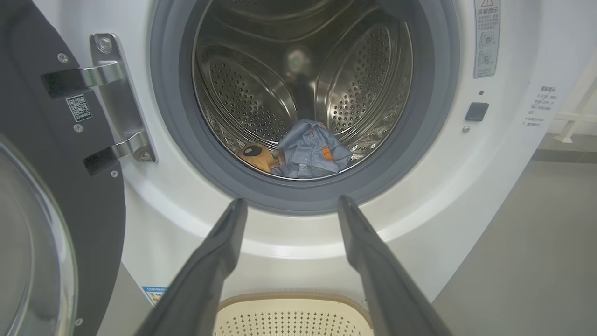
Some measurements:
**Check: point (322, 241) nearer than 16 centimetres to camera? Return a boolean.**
False

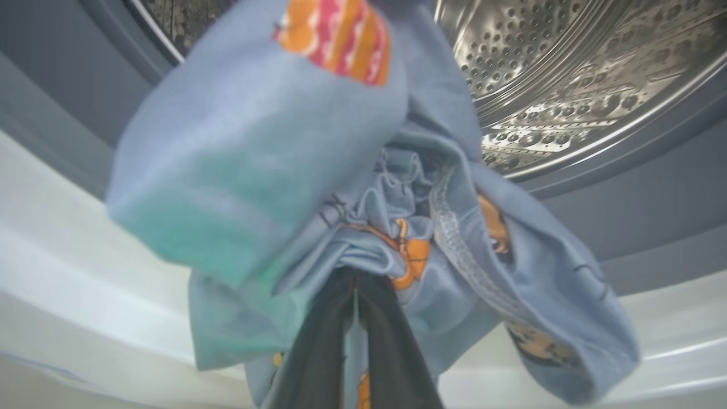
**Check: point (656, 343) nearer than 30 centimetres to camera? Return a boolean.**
True

